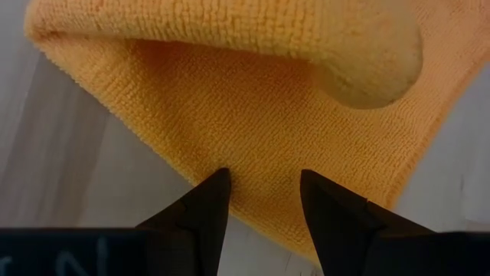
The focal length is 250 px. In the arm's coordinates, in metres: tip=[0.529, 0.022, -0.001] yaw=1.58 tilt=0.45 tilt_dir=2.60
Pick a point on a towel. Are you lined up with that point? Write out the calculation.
Towel: pixel (200, 67)
Where the gripper would land: (269, 183)
Offset right in the picture ≈ -0.031 m
Offset up in the picture ≈ 0.049 m
Picture right, in the arm's axes = (cos(yaw), sin(yaw)) = (cos(1.58), sin(1.58)) = (-0.009, 1.000)
Picture up, in the arm's axes = (-sin(yaw), cos(yaw)) = (-1.000, -0.009)
Move = offset right · picture right + offset up · picture up = -0.031 · (-0.009, 1.000) + 0.049 · (-1.000, -0.009) = (-0.049, -0.031) m
New position = tip + move = (0.529, 0.022) + (-0.049, -0.031) = (0.480, -0.009) m
Distance to move = √((-0.049)² + (-0.031)²) = 0.058 m
Lined up (within 0.02 m)? 0.058 ≥ 0.02, so no
